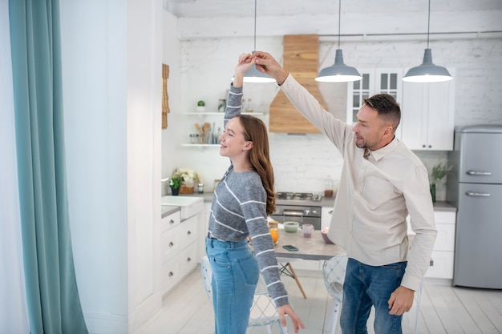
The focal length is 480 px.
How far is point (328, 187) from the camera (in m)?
6.09
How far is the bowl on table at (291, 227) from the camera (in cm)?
397.9
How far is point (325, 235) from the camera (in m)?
3.71
